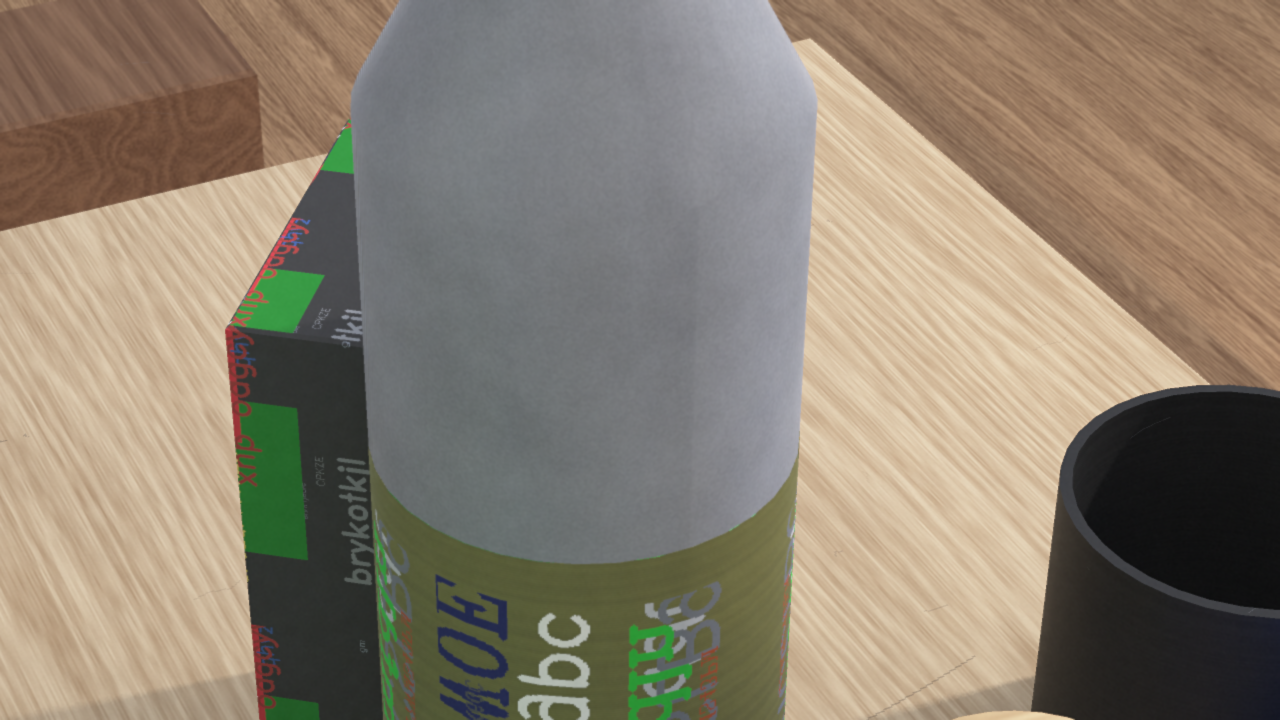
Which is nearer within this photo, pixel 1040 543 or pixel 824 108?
pixel 1040 543

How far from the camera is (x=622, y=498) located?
1.735 feet

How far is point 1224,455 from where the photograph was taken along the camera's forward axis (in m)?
0.716

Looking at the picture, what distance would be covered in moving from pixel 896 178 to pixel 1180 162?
6.020 ft

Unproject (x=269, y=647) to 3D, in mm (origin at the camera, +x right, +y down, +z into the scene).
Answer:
(-84, 65, 636)

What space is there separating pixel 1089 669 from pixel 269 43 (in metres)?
2.329

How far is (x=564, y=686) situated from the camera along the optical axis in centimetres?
55.5

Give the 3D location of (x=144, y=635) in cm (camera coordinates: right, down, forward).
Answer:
(-13.3, 7.4, 75.6)

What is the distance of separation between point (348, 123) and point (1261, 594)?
0.272m

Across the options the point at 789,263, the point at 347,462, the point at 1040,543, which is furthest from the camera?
the point at 1040,543

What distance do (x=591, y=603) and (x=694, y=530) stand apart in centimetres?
2.5

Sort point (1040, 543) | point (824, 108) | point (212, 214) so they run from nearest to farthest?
point (1040, 543) → point (212, 214) → point (824, 108)

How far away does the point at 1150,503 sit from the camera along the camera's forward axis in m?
0.722

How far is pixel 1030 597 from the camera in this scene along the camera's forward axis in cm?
77.3

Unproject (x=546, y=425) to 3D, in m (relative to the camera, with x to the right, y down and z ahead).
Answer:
(-0.017, 0.012, 0.519)

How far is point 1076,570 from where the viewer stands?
0.663 m

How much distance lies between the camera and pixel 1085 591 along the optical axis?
661 millimetres

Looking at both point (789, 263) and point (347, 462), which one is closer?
point (789, 263)

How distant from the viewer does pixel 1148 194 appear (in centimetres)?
268.3

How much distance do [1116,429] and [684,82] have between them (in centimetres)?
24.2

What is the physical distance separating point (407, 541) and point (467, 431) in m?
0.039

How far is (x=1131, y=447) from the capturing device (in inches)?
27.84

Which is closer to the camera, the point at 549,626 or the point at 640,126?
the point at 640,126
